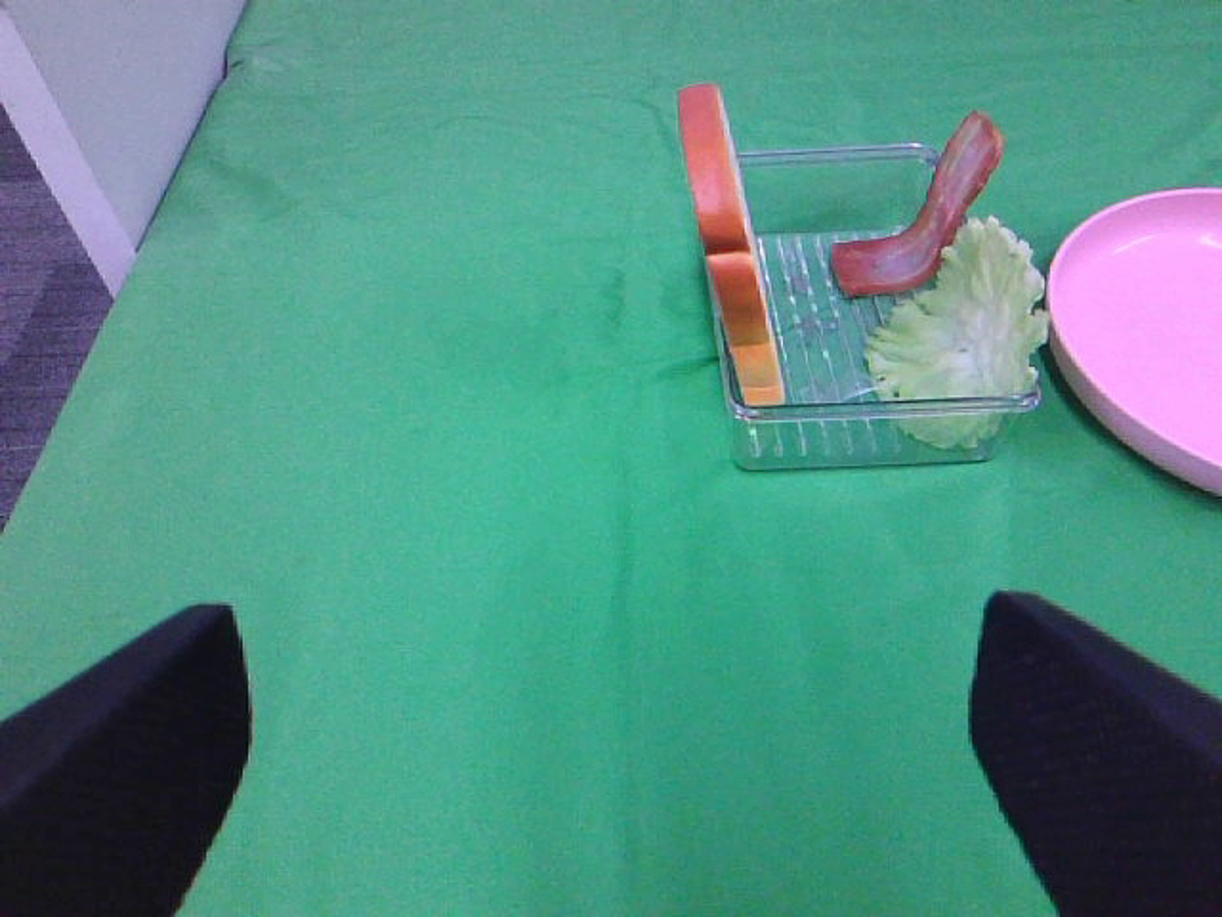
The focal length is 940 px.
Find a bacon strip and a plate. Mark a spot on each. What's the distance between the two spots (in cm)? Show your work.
Bacon strip: at (898, 262), depth ≈ 52.4 cm
Plate: at (1135, 277), depth ≈ 50.5 cm
Difference in the image plane ≈ 11.9 cm
Depth difference = 52.4 - 50.5 = 1.9 cm
Total distance = sqrt(difference in the image plane^2 + depth difference^2) = sqrt(11.9^2 + 1.9^2) = 12.1 cm
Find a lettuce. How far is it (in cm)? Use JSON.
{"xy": [961, 339], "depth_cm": 46.9}
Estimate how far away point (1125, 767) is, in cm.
9.1
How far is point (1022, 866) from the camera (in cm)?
32.8
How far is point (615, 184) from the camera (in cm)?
58.9
